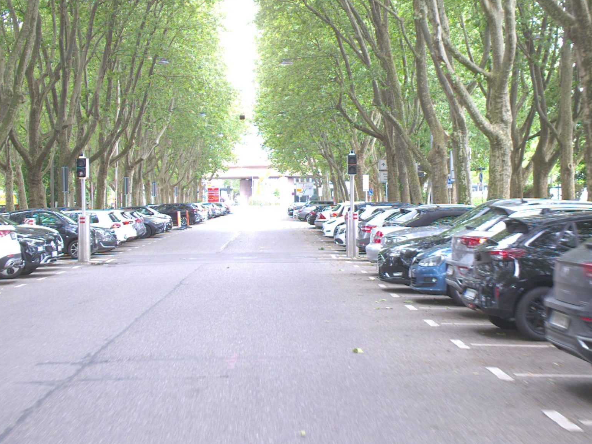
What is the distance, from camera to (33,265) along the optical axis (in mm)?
27580

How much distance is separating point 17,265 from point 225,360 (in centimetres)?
1475

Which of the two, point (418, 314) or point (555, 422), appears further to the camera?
point (418, 314)

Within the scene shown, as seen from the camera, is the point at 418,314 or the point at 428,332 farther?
the point at 418,314

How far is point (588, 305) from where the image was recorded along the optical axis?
981cm

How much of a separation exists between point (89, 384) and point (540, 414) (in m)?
3.87

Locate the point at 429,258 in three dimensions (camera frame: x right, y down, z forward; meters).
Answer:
(2.03, 0.55, 19.93)

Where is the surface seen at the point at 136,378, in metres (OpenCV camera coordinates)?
(-1.41, 1.37, 11.58)

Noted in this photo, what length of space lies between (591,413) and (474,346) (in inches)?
175

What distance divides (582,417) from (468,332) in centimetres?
609

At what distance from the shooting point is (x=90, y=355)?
13.2 metres

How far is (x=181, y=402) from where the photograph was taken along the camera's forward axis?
9.93m

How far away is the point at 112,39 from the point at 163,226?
784 inches

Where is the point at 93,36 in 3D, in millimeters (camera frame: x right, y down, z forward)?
(-11176, -10185, 72299)

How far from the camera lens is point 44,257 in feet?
95.8

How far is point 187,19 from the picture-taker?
7650cm

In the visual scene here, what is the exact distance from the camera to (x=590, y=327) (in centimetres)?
968

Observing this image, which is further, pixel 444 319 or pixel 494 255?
pixel 444 319

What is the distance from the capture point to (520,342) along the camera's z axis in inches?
569

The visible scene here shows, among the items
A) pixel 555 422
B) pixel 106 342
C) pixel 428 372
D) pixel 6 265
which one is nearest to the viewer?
pixel 555 422

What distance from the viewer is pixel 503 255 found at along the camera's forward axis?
14.6 meters

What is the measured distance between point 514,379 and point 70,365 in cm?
422

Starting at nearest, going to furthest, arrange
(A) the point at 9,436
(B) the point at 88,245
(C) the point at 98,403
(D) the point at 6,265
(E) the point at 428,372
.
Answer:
(A) the point at 9,436, (C) the point at 98,403, (E) the point at 428,372, (D) the point at 6,265, (B) the point at 88,245
